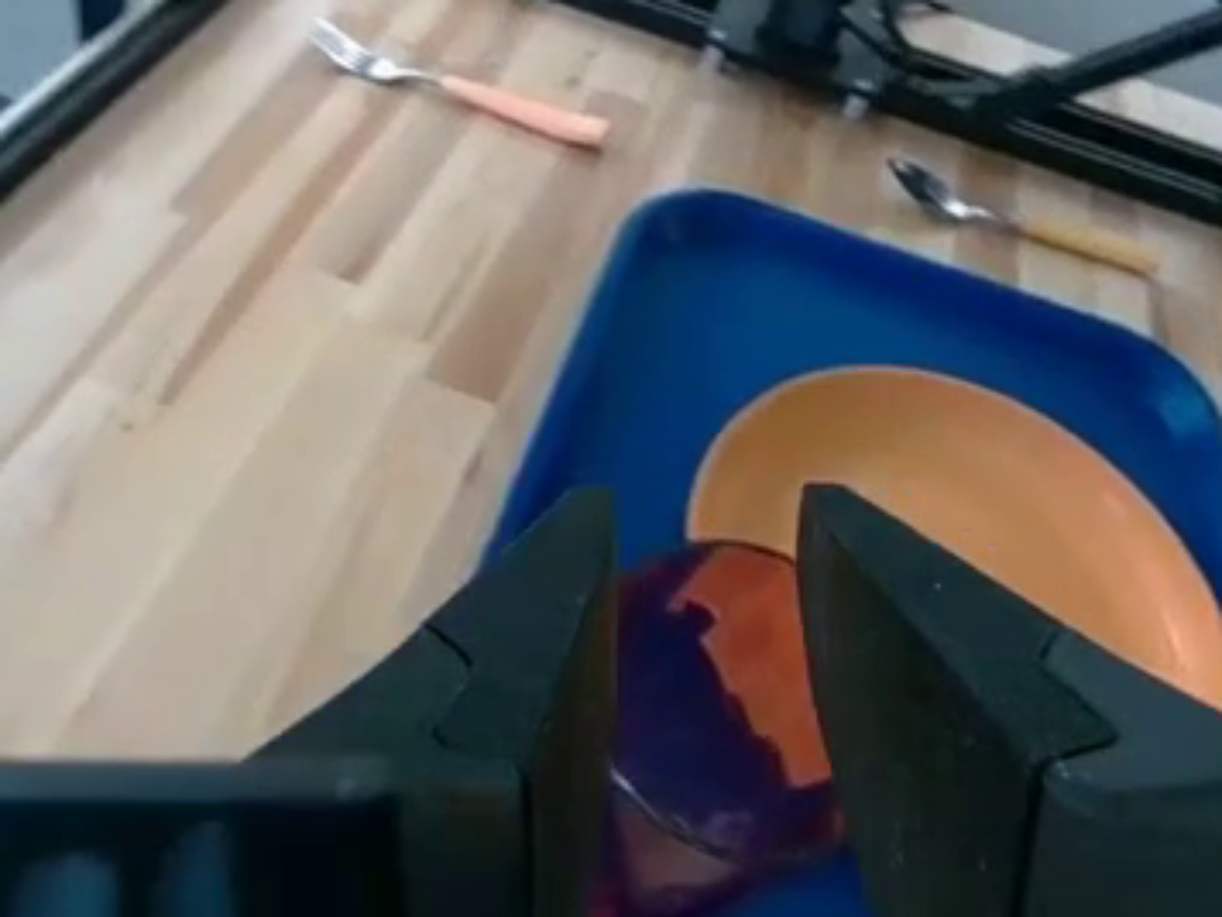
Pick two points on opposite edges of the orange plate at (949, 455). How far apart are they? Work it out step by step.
Physical span ≈ 23.9 cm
Edge pixels: (725, 426), (1208, 584)
Apparent span = sqrt((1208 - 725)^2 + (584 - 426)^2) = 508 px
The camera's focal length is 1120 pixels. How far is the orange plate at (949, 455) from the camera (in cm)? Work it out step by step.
Depth = focal length * physical span / apparent span = 1120 * 23.9 / 508 = 52.7 cm
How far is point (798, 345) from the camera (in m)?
0.627
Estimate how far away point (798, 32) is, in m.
0.791
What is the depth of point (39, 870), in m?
0.036
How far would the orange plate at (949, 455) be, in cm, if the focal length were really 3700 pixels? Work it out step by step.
Depth = focal length * physical span / apparent span = 3700 * 23.9 / 508 = 174.1 cm
